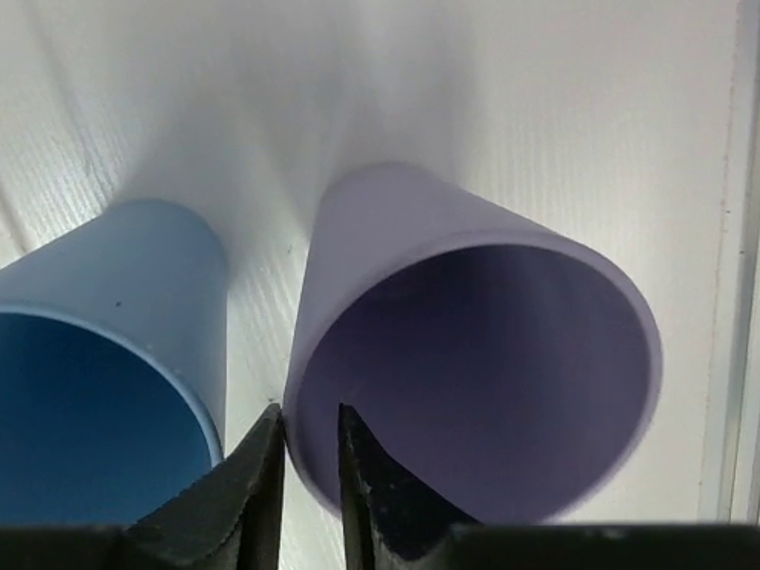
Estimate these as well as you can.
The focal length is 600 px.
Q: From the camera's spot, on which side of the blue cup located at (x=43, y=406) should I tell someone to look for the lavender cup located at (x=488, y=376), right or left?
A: right
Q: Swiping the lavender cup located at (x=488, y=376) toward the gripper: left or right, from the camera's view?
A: left
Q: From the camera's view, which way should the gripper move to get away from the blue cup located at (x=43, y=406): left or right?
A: right
